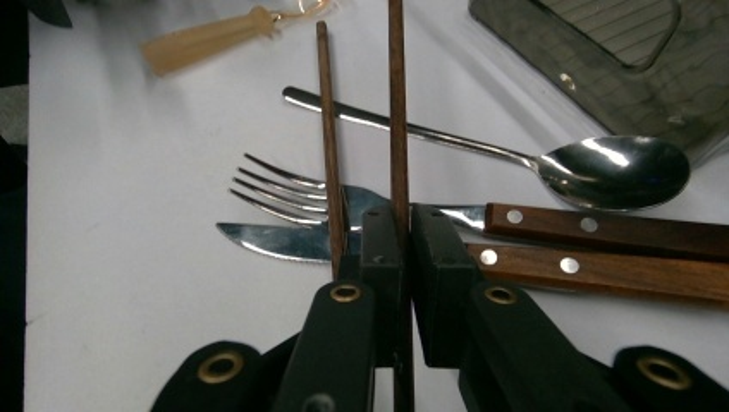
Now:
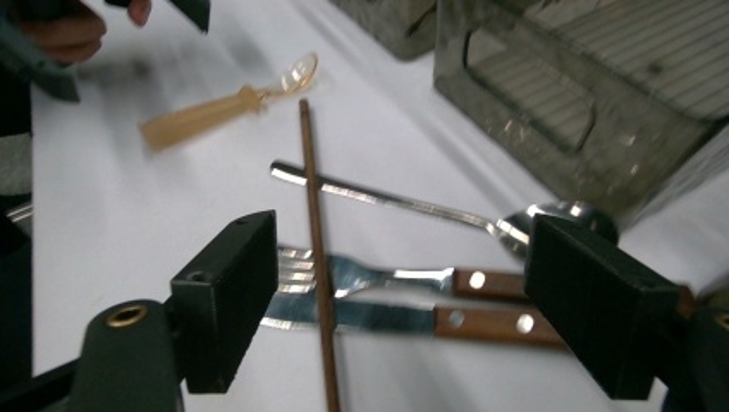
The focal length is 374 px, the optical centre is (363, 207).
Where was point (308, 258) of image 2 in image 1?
[322, 189]
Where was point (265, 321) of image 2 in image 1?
[273, 252]
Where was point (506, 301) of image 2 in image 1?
[548, 241]
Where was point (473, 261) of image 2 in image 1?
[509, 198]
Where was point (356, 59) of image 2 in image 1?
out of view
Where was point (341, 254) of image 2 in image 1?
[358, 187]
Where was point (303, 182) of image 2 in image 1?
[319, 110]
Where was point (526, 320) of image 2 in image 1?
[571, 262]
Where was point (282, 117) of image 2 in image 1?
[297, 42]
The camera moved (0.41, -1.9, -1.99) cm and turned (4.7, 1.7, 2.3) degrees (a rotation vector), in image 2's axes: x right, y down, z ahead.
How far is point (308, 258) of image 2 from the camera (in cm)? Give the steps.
In image 1: (322, 189)
Lens distortion: small
Corrected for the turn = (322, 189) rotated by (-4.7, -1.7, -2.3) degrees = (311, 222)
Disparity in y = 222 - 258 = -36 px
Pixels from centre = 222 - 207 = 15 px
Depth = (focal length × move down - pixels from centre × move ahead) / disparity = (374 × (-1.9) - 15 × (-1.99)) / (-36) = (-710.6 - (-29.85)) / (-36) = -680.75 / (-36) = 18.9 cm
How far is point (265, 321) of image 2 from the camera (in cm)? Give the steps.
In image 1: (273, 252)
Lens distortion: small
Corrected for the turn = (273, 252) rotated by (-4.7, -1.7, -2.3) degrees = (262, 288)
Disparity in y = 288 - 321 = -33 px
Pixels from centre = 288 - 207 = 81 px
Depth = (focal length × move down - pixels from centre × move ahead) / disparity = (374 × (-1.9) - 81 × (-1.99)) / (-33) = (-710.6 - (-161.19)) / (-33) = -549.41 / (-33) = 16.6 cm
